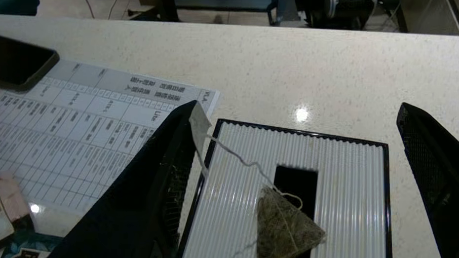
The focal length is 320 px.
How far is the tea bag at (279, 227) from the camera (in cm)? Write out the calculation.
True size ≈ 4.8 cm
Edge pixels: (260, 193), (296, 257)
Size in the image = sqrt((296 - 260)^2 + (257 - 193)^2) = 73 px
Distance from the camera = focal length * true size / size in the image = 320 * 4.8 / 73 = 21.0 cm
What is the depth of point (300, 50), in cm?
49.5
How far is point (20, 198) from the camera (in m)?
0.367
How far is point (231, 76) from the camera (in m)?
0.479
